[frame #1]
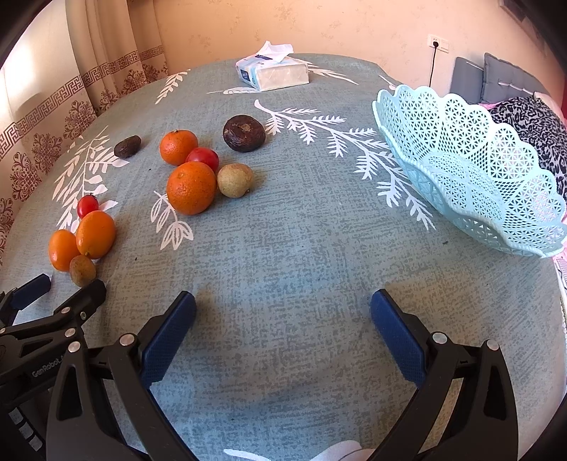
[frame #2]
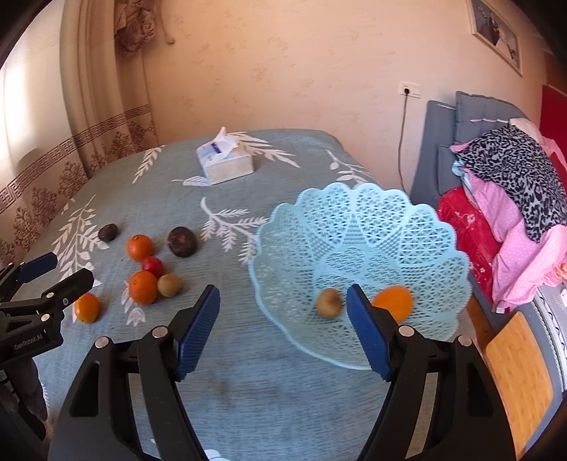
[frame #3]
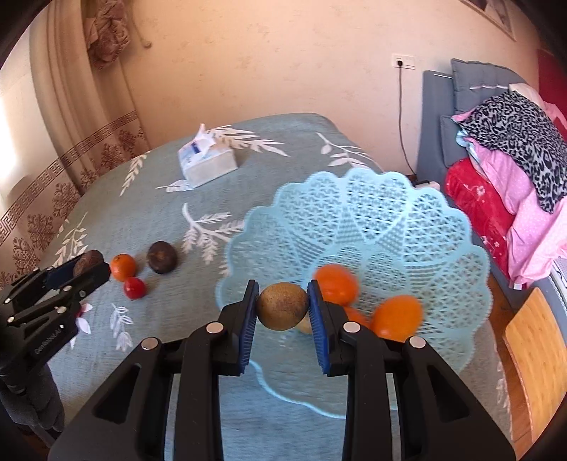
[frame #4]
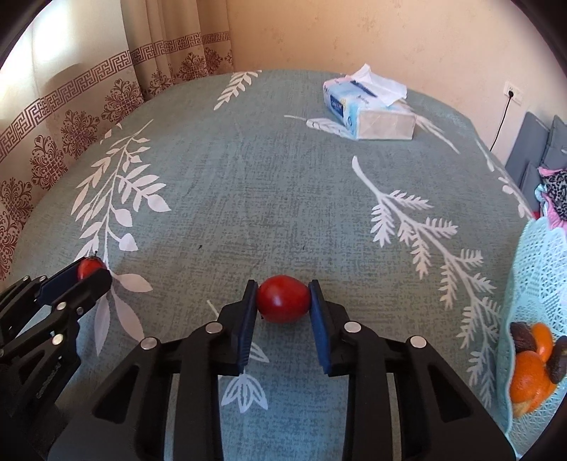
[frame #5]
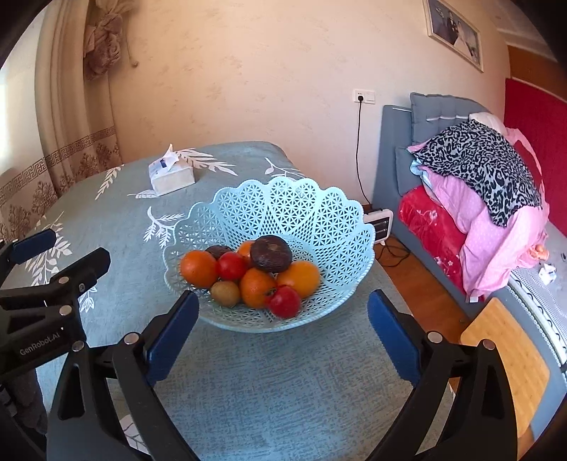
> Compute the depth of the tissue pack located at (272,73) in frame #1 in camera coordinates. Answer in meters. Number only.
0.274
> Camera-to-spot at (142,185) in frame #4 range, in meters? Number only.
0.211
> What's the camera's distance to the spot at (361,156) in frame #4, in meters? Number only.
0.215
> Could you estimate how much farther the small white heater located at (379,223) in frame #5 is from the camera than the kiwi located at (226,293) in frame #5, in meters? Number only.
1.102
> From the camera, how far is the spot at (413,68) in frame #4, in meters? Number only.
0.644
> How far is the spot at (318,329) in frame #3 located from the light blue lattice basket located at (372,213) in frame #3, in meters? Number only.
0.166
